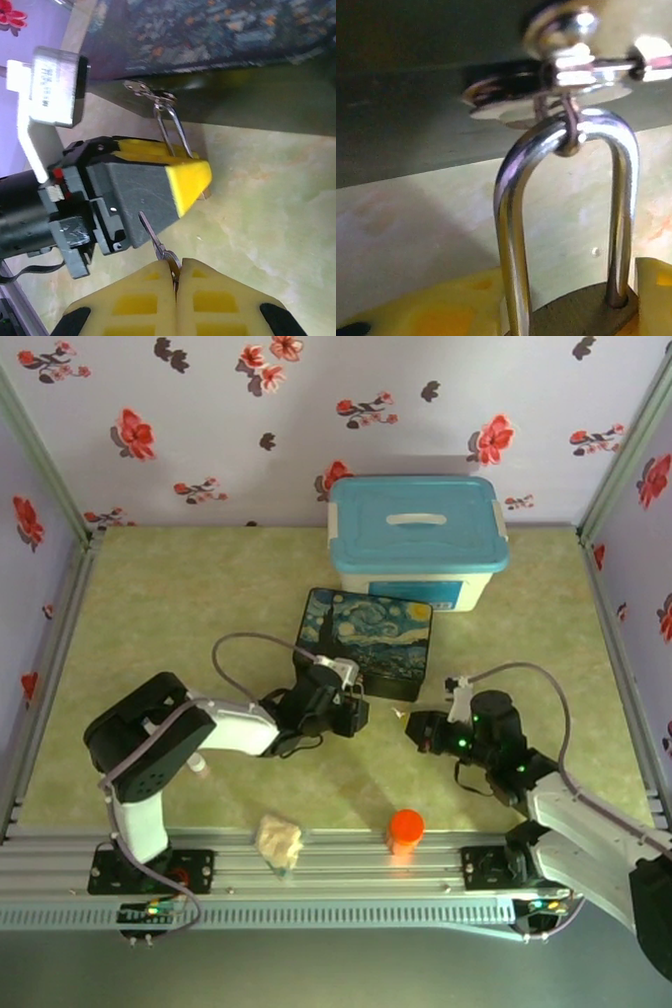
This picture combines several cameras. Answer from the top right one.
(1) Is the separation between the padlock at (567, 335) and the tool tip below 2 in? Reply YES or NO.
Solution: YES
